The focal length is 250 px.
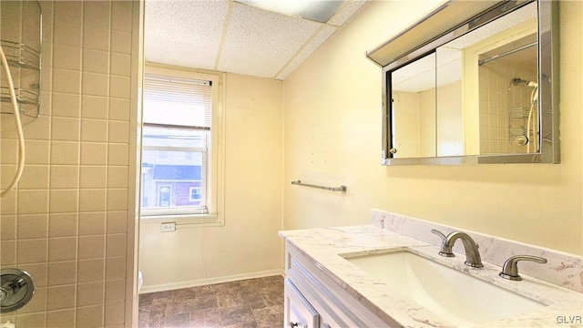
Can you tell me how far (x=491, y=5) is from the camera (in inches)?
36.0

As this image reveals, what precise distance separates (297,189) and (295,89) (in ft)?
3.45

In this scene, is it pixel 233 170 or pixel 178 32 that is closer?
pixel 178 32

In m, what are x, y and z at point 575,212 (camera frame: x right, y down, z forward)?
(0.81, 0.14, 0.73)

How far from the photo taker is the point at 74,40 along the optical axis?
3.47 feet

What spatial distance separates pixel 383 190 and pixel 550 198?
72 cm

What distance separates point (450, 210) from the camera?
108cm

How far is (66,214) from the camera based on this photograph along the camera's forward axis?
3.43ft

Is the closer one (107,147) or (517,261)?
(517,261)

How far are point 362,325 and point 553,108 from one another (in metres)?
0.85

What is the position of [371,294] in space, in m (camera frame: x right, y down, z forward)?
(0.21, 0.34, 0.66)

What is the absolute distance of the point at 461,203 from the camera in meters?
1.04

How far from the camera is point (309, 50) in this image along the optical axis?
224 centimetres

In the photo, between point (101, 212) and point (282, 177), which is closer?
point (101, 212)

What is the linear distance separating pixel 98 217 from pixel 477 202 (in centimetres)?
154

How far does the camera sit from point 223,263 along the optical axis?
2746 mm

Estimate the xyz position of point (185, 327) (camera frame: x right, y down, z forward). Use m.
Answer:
(-0.81, 1.24, 1.93)

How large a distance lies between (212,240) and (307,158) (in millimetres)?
1352

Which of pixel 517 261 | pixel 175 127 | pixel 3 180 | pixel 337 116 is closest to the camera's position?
pixel 517 261

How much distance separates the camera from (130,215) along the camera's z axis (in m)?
1.12

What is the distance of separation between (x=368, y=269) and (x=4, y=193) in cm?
134

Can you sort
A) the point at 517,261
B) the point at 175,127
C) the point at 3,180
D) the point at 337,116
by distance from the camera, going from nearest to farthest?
the point at 517,261, the point at 3,180, the point at 337,116, the point at 175,127

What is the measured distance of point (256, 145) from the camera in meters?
2.89
